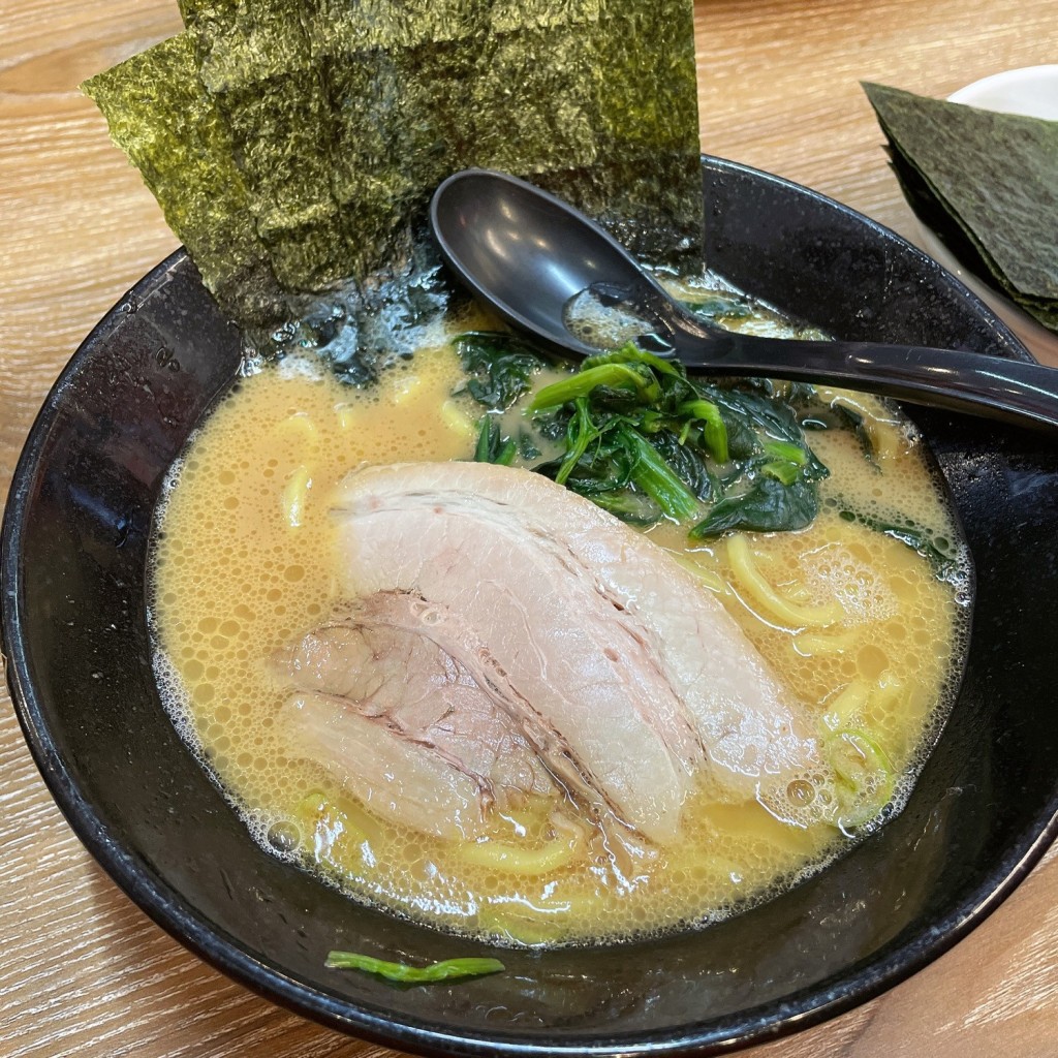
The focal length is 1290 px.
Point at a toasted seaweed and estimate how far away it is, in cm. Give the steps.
Position in the image: (189, 168)
Endpoints: (132, 56), (259, 316)
Size in pixels = √((259 − 132)² + (316 − 56)²) = 289 px
True size ≈ 6.3 cm
Depth = focal length × true size / size in pixels = 1290 × 6.3 / 289 = 28.1 cm
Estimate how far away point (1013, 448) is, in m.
0.273
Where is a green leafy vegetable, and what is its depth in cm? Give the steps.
Position in the image: (679, 446)
Endpoints: (531, 402), (814, 487)
Size in pixels = √((814 − 531)² + (487 − 402)²) = 295 px
True size ≈ 6.7 cm
Depth = focal length × true size / size in pixels = 1290 × 6.7 / 295 = 29.3 cm
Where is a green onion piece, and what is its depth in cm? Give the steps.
Position in the image: (413, 970)
Endpoints: (324, 964), (502, 968)
Size in pixels = √((502 − 324)² + (968 − 964)²) = 178 px
True size ≈ 3.0 cm
Depth = focal length × true size / size in pixels = 1290 × 3.0 / 178 = 21.7 cm
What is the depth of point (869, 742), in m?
0.255
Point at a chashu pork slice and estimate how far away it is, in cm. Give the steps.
Position in the image: (576, 635)
Endpoints: (355, 471), (783, 788)
Size in pixels = √((783 − 355)² + (788 − 471)²) = 533 px
True size ≈ 10.5 cm
Depth = focal length × true size / size in pixels = 1290 × 10.5 / 533 = 25.4 cm
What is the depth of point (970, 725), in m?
0.254
